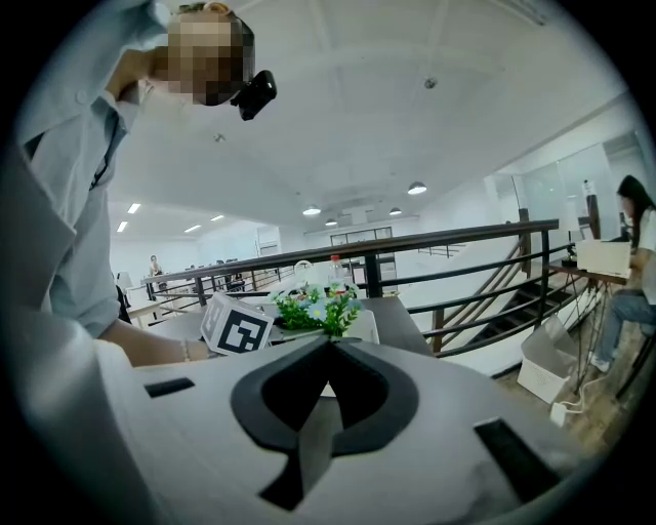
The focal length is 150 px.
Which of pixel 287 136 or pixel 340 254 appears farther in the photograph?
pixel 287 136

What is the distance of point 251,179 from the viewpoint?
144.56 inches

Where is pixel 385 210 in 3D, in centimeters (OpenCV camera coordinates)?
(252.3, -216.2, 645.0)

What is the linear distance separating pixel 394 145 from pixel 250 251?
19.427 ft

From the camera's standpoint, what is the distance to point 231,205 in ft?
10.60

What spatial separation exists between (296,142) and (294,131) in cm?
32.2

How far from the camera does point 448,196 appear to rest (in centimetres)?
390.3

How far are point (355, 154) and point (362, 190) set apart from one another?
89.26 inches

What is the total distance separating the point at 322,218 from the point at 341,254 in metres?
6.87

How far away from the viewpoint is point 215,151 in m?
2.44

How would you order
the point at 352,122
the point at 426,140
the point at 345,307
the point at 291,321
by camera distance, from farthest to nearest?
1. the point at 426,140
2. the point at 352,122
3. the point at 345,307
4. the point at 291,321

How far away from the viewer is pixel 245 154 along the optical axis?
296.3 cm

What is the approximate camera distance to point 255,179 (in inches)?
149.73

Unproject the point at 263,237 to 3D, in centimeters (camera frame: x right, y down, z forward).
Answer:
(-263.6, -90.4, 599.3)

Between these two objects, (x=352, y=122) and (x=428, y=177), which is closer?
(x=352, y=122)

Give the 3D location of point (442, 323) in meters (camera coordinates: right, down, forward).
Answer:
(1.851, 1.044, 2.092)

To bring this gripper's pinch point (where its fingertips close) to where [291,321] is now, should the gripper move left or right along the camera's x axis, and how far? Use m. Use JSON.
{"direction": "left", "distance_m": 0.065}

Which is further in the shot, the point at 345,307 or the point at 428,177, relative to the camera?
the point at 428,177

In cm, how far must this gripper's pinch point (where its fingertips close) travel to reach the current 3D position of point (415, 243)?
78.9

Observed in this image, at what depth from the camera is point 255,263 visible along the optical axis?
3.057 ft

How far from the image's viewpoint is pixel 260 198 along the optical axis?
164.50 inches

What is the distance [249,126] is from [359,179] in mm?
3875

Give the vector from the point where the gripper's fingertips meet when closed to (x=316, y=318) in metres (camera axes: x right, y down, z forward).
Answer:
(-0.016, 0.056, 0.168)

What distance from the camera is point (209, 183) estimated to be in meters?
2.55

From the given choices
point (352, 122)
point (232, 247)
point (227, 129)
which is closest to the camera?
point (227, 129)

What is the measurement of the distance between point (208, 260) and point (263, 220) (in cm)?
411.9

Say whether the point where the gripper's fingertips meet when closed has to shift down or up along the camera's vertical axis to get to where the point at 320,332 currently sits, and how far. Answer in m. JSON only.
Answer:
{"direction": "down", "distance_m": 0.087}
